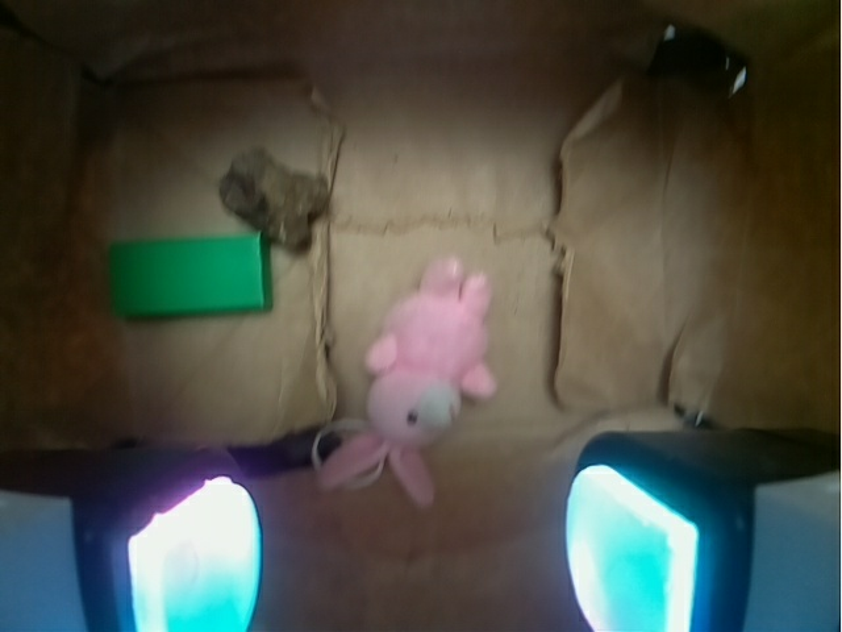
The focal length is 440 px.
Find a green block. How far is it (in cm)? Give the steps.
Location: (167, 277)
Opposite edges: (111, 281), (270, 271)
Size in pixels = sqrt((270 - 111)^2 + (281 - 271)^2) = 159 px
Real size: about 6.6 cm
Depth = focal length * real size / size in pixels = 440 * 6.6 / 159 = 18.3 cm
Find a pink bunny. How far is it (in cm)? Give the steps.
Location: (425, 361)
Opposite edges: (366, 360), (458, 410)
Size in pixels = sqrt((458 - 366)^2 + (410 - 360)^2) = 105 px
Real size: about 4.1 cm
Depth = focal length * real size / size in pixels = 440 * 4.1 / 105 = 17.2 cm
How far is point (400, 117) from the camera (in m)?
0.193
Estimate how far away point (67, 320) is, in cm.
16.6
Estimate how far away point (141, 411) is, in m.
0.188
